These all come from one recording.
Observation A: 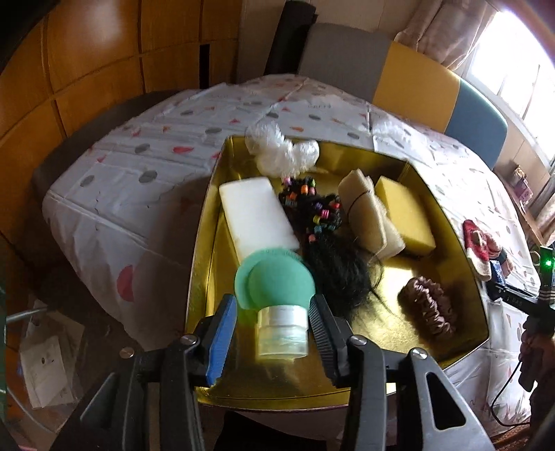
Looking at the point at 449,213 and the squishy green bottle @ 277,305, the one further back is the point at 449,213.
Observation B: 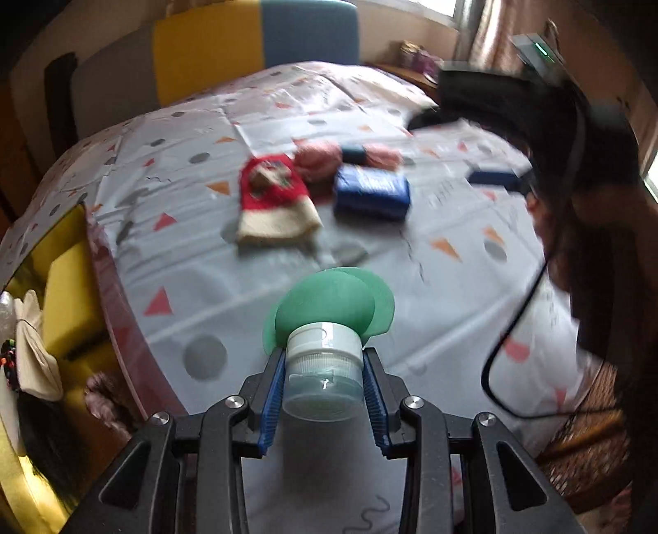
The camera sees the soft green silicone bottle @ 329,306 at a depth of 13.0 cm.
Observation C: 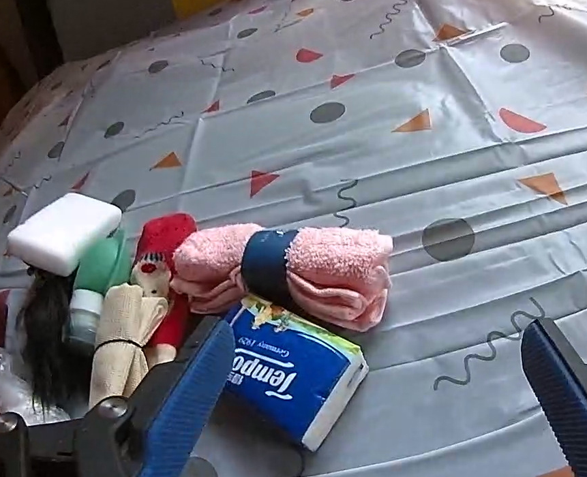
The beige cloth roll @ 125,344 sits 21.1 cm from the camera.
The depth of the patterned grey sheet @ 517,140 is 25.3 cm.
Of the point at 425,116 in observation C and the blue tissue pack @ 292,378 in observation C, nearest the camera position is the blue tissue pack @ 292,378 in observation C.
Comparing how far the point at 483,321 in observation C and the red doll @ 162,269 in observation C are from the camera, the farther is the red doll @ 162,269 in observation C.
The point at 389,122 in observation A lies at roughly 47.7 cm from the camera.
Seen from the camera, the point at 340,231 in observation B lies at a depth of 21.8 cm.
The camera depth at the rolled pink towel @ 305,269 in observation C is 20.6 cm.
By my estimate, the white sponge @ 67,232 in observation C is 27.4 cm from the camera.
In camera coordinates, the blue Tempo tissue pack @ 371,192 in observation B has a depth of 21.5 cm.
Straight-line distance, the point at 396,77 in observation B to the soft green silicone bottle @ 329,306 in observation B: 95.1 cm.
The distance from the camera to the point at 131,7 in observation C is 80.6 cm.
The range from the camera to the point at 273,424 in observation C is 17.8 cm.
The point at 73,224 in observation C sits 28.6 cm from the camera.
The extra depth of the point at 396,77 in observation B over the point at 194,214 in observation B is 42.5 cm.
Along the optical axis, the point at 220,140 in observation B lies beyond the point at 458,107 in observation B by 20.3 cm.
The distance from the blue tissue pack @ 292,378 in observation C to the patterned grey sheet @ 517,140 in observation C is 21.4 cm.
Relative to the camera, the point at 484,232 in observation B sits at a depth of 23.9 cm.
